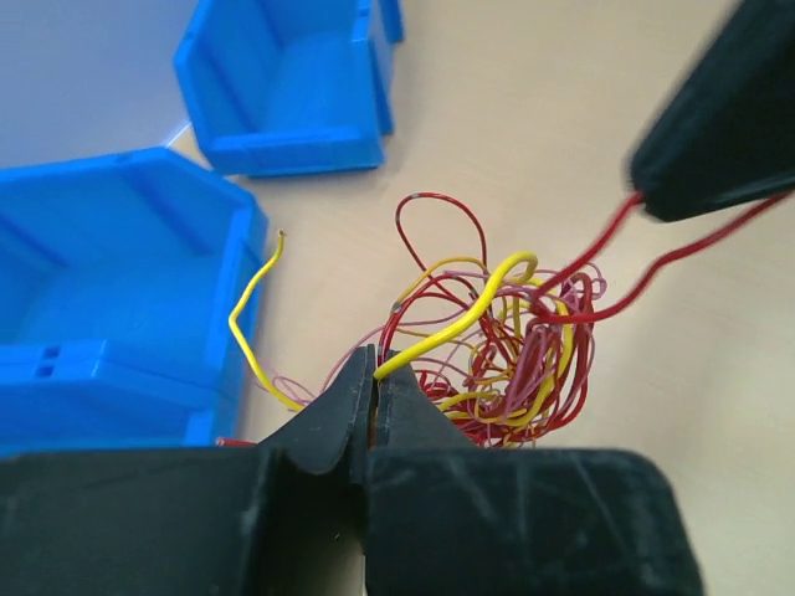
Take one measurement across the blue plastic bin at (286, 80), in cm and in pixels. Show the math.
Physical size ≈ 16.0 cm
Edge pixels: (181, 88), (388, 88)
Size in the image = 388 - 181 = 207 px
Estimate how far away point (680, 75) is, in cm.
41.9
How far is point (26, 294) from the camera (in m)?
0.408
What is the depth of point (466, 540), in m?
0.030
